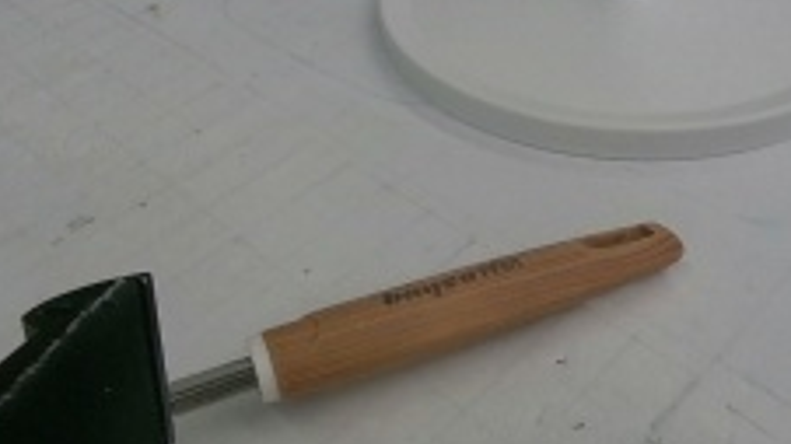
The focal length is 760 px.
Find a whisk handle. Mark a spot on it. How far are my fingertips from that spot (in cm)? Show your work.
Where the fingertips would meet: at (503, 312), depth ≈ 11.2 cm
Whisk handle: at (463, 309), depth ≈ 19.2 cm
Ahead = object depth - fingertip depth = 19.2 - 11.2 = 8.0 cm
Right of the fingertips ≈ -0.4 cm
Down from the fingertips ≈ 0.4 cm
Total distance = sqrt(ahead^2 + right^2 + down^2) = sqrt(8.0^2 + (-0.4)^2 + 0.4^2) = 8.0 cm
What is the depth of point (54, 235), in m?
0.242
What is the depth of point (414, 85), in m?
0.287
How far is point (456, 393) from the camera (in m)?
0.193
